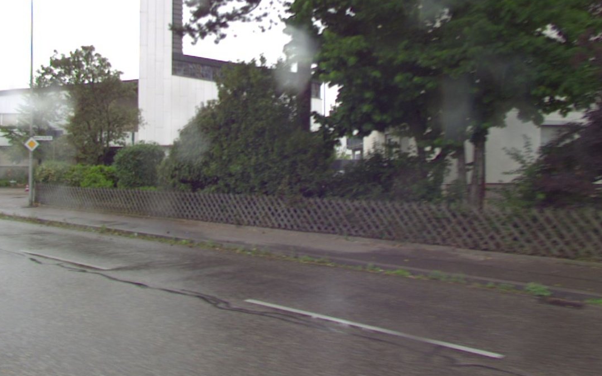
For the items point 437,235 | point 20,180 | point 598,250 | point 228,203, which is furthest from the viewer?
point 20,180

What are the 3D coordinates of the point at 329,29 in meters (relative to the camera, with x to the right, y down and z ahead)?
(0.53, -2.85, 10.22)

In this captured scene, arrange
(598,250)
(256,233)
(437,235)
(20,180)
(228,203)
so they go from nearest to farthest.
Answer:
(598,250)
(437,235)
(256,233)
(228,203)
(20,180)

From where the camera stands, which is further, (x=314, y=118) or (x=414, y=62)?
(x=314, y=118)

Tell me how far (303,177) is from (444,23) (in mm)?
4821

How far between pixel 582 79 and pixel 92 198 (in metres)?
14.8

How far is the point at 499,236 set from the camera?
1036 cm

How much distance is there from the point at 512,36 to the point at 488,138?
228cm

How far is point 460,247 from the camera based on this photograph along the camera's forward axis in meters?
10.7

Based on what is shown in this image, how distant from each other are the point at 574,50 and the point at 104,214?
1379 centimetres

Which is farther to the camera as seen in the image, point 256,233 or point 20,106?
point 20,106

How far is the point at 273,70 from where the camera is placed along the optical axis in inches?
549

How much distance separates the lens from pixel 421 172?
11.8 m

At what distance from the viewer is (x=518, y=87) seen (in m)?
10.4

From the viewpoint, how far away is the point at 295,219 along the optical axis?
13.1m

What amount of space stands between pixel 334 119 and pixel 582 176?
6.05m

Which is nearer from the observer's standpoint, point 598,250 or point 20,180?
point 598,250

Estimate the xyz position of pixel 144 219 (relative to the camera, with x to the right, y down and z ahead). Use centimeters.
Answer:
(-472, 92, 1644)

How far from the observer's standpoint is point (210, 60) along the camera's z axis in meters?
42.2

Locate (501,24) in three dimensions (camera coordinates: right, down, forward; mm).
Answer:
(3369, -2707, 9614)

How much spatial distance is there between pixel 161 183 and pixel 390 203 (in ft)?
36.2

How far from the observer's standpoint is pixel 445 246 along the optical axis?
427 inches

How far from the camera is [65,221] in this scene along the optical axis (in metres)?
15.4
